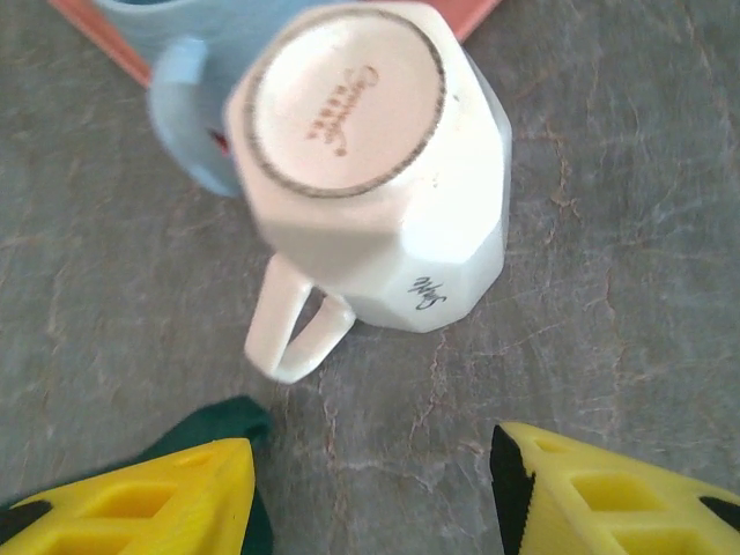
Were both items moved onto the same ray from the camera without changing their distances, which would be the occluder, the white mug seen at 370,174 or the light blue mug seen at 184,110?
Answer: The white mug
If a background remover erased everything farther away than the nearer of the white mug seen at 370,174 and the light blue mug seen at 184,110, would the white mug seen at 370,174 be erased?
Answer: No
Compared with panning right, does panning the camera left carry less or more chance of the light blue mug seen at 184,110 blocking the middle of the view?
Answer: More
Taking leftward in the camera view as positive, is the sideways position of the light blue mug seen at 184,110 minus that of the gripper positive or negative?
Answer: Positive
